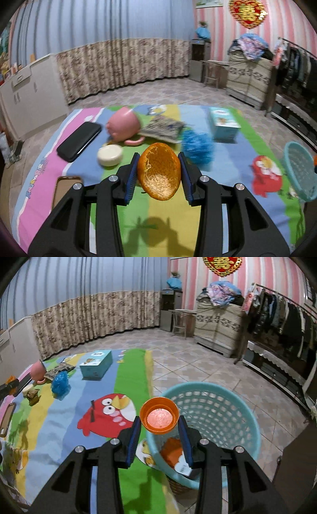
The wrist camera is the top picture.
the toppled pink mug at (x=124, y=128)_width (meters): 0.081
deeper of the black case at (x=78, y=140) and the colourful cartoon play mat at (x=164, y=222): black case
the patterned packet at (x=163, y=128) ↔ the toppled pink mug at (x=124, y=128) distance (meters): 0.096
